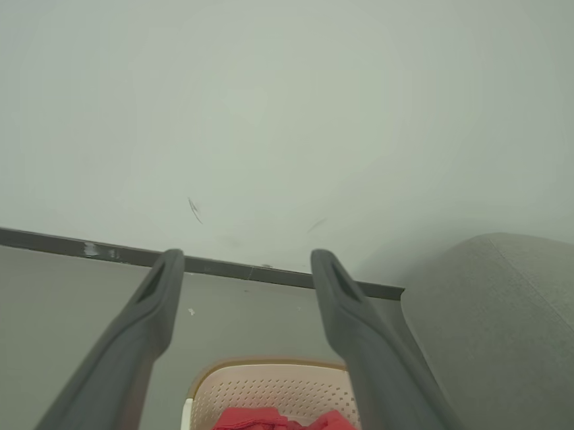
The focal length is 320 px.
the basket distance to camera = 17.8in
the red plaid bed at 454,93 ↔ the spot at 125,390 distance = no red plaid bed in view
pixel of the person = not in the image
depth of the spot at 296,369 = 17.6in
